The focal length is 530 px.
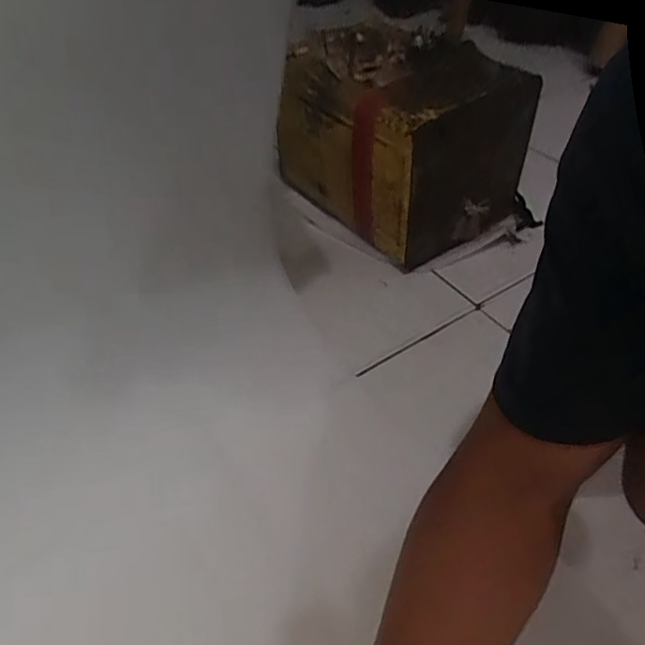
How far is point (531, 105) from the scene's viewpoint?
0.75 metres

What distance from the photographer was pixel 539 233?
85.8cm

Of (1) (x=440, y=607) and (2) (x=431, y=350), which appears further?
(2) (x=431, y=350)

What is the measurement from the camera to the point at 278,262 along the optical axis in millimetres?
804

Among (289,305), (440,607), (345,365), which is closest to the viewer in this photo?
(440,607)

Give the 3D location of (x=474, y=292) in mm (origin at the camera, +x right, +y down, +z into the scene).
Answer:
(225, -45, 783)

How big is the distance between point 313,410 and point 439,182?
1.164 ft

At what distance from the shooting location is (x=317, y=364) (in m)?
0.68

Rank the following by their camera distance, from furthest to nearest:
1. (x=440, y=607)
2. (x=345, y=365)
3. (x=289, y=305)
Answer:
(x=289, y=305), (x=345, y=365), (x=440, y=607)

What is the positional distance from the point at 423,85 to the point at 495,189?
189 mm

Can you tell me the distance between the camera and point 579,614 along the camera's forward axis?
0.50m

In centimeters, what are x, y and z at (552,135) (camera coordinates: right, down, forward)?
(34.7, -28.2, 79.9)

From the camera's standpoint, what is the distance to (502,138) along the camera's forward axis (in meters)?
0.76

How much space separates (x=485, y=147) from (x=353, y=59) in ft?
0.75

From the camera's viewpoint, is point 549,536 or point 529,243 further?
point 529,243

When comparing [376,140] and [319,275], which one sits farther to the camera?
[319,275]

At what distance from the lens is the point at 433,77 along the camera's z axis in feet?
2.46

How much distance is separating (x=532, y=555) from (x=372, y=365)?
37.6 centimetres

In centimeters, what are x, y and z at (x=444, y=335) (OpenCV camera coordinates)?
(16.7, 1.7, 72.5)

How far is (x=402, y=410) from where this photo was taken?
2.159 feet

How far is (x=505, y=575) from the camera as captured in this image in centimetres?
32.9

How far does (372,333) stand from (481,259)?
0.23m

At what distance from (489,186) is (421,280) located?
0.17 m
